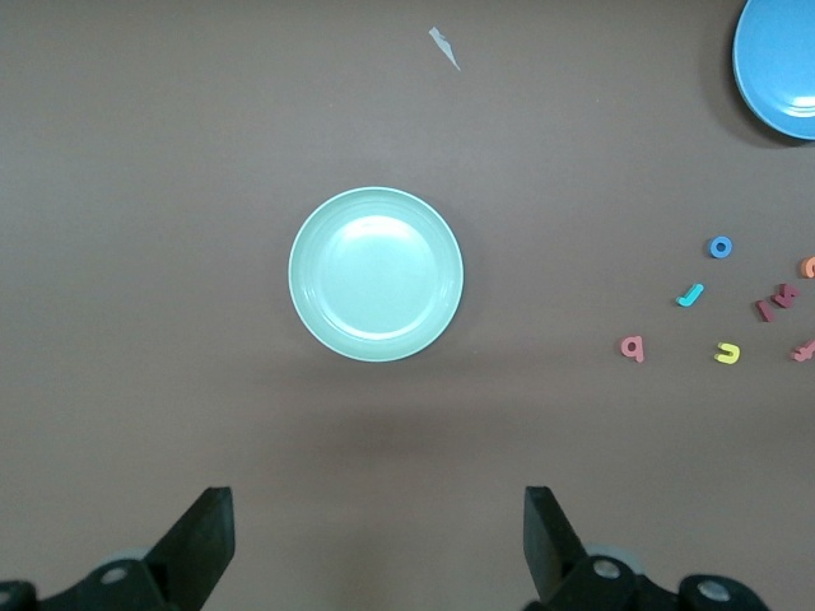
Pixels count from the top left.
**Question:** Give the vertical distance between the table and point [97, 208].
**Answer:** Around 0 mm

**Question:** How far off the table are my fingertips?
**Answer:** Around 429 mm

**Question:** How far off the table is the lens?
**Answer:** Around 584 mm

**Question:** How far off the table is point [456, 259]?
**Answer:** Around 23 mm

